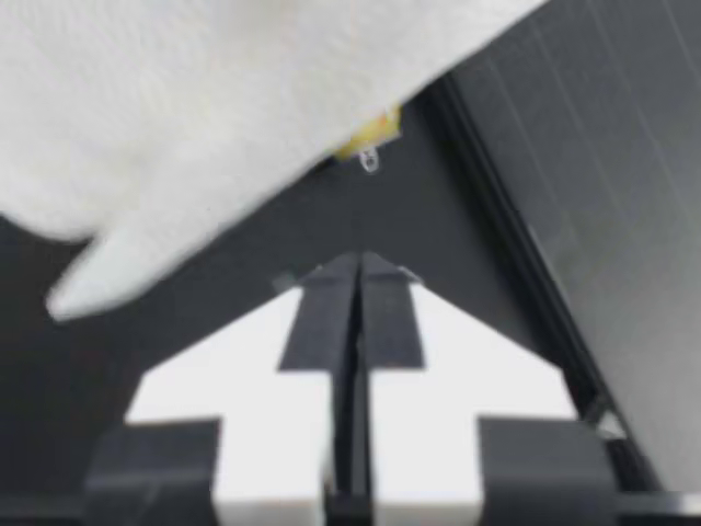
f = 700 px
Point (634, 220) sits 65.1cm from the camera.
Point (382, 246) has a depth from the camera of 52.8cm.
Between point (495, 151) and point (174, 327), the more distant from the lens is point (495, 151).
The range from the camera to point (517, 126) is 62.0cm.
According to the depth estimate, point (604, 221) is 64.8cm from the camera.
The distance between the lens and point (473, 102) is 60.5cm.
